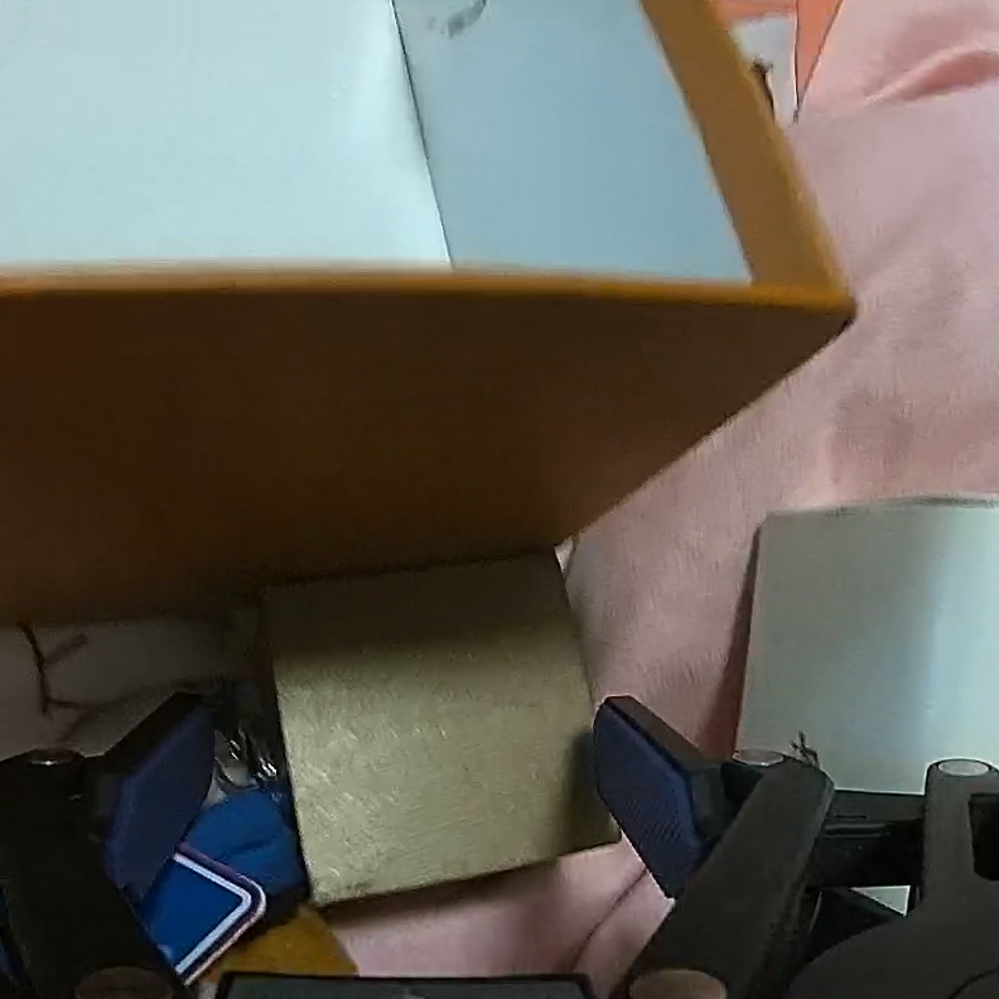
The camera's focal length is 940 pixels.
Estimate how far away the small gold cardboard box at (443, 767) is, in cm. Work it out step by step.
Actual span ~ 5.8 cm
Edges: (407, 572), (464, 881)
Apparent span = sqrt((464 - 407)**2 + (881 - 572)**2) = 314 px
Depth = focal length * actual span / apparent span = 940 * 5.8 / 314 = 17.4 cm
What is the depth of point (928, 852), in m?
0.07
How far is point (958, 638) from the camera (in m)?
0.14
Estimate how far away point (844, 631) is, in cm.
15.6
